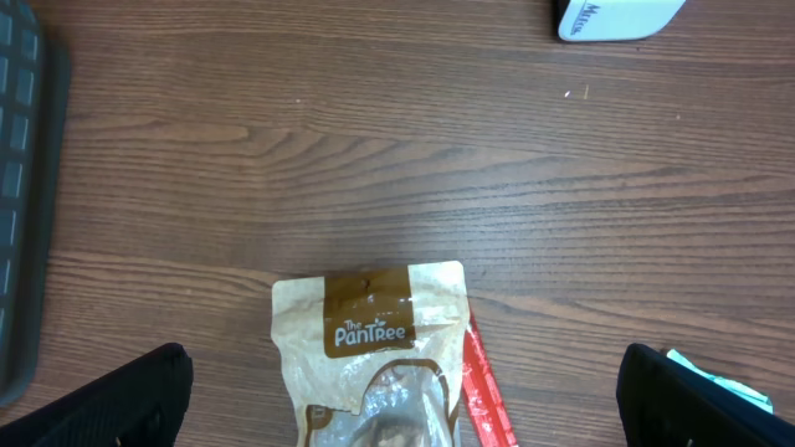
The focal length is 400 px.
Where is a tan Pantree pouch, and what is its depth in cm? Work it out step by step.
Pixel: (368, 328)
Endpoints: (281, 354), (461, 354)
Size in the image = 461 - 281 = 180 px
Actual size ≈ 14.2 cm
Depth = focal length · actual size / size in the image = 400 · 14.2 / 180 = 31.6 cm
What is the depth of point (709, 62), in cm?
34.6
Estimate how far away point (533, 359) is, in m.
0.326
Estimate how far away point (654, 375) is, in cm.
8.0
